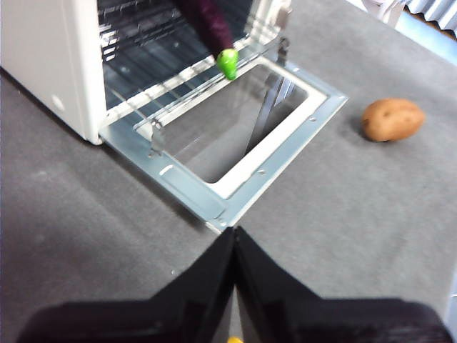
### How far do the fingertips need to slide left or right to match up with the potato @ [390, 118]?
right: 21.6 cm

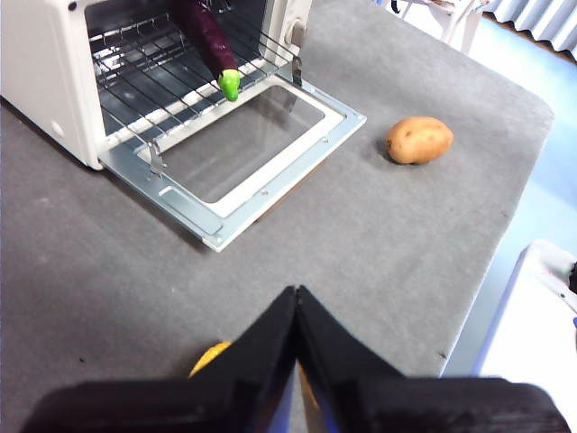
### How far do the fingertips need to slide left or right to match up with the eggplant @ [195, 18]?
left: 10.9 cm

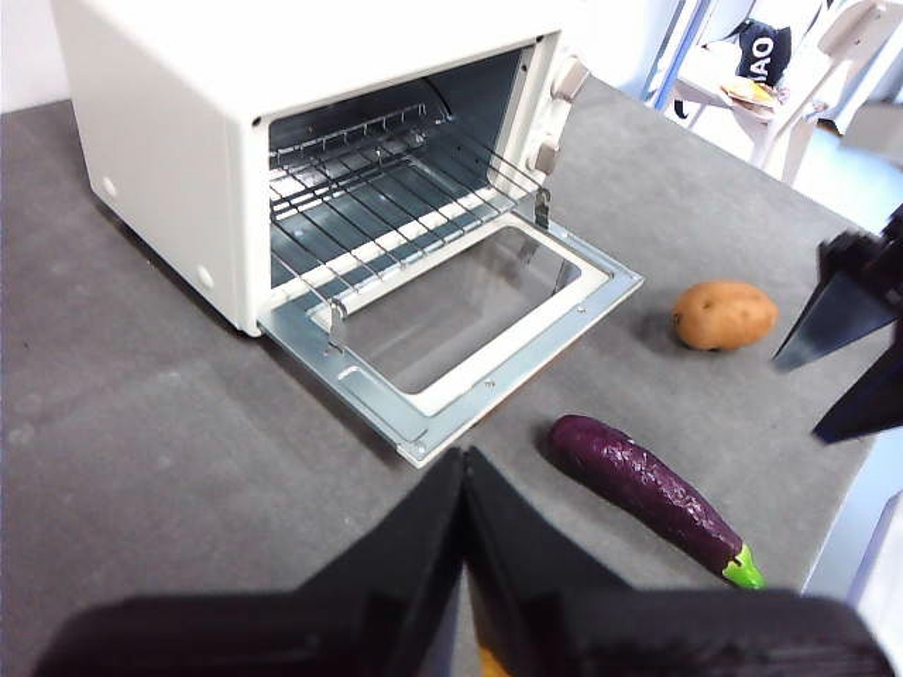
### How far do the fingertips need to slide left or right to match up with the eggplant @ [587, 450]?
right: 8.5 cm

